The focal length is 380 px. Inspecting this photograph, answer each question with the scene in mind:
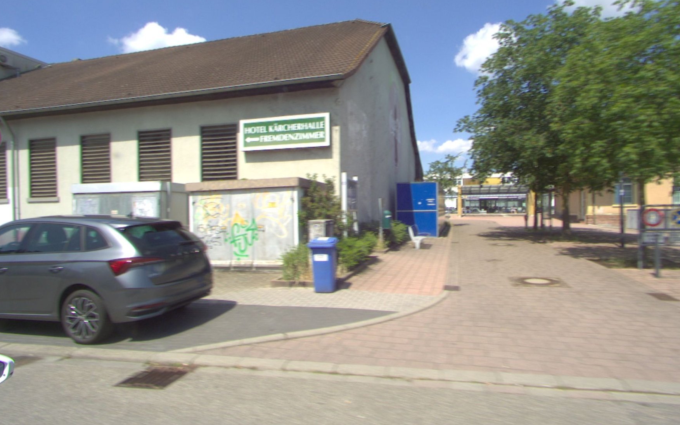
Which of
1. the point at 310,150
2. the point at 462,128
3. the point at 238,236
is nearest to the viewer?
the point at 238,236

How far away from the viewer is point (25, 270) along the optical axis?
4.79 meters

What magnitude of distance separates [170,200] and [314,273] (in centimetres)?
509

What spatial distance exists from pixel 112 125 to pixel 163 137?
81.3 inches

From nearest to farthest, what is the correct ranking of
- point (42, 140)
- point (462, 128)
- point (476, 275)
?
point (476, 275)
point (42, 140)
point (462, 128)

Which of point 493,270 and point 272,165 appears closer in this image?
point 493,270

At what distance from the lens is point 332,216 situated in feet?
30.1

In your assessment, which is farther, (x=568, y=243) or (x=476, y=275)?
(x=568, y=243)

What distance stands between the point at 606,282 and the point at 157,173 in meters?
12.8

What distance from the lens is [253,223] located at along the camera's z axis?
30.2 ft

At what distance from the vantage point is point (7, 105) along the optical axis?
1612 centimetres

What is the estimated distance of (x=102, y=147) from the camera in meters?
13.5

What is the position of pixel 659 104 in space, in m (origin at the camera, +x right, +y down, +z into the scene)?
(8.00, -2.60, 9.30)

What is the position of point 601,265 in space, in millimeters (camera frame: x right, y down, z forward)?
(6609, 1284, 9443)

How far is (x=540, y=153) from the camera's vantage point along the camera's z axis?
44.4 feet

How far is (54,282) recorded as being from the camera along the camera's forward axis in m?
4.60

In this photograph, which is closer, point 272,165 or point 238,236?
point 238,236

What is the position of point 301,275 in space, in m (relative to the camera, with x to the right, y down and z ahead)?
(-0.73, 1.16, 7.32)

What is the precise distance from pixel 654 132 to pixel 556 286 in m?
4.01

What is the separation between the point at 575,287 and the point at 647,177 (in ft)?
14.7

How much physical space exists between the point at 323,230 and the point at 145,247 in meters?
3.53

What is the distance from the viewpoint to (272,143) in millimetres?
11278

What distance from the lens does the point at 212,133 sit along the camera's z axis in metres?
12.2
